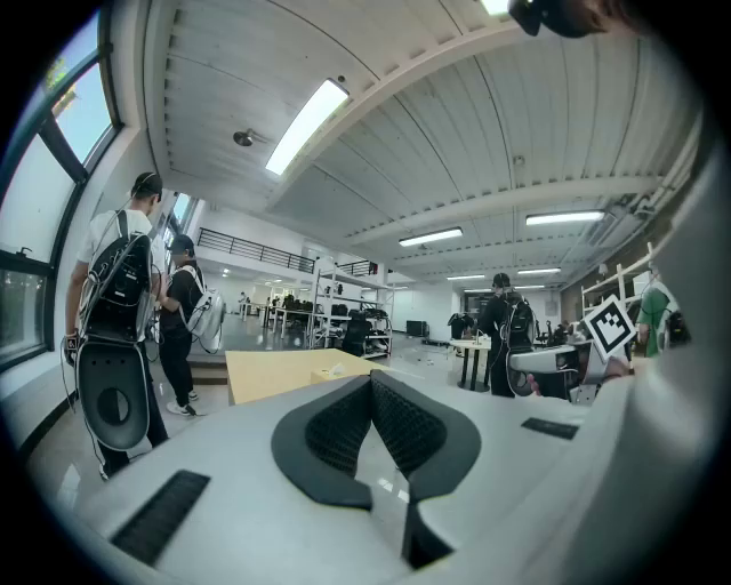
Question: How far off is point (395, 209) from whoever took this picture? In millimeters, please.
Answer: Depth: 2636 mm.

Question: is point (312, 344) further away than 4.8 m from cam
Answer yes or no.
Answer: No.

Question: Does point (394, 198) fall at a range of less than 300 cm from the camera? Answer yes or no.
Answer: Yes.

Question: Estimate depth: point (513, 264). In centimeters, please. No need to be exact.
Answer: It's 424 cm away.

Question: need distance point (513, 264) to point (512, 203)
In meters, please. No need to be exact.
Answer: The distance is about 3.58 m.

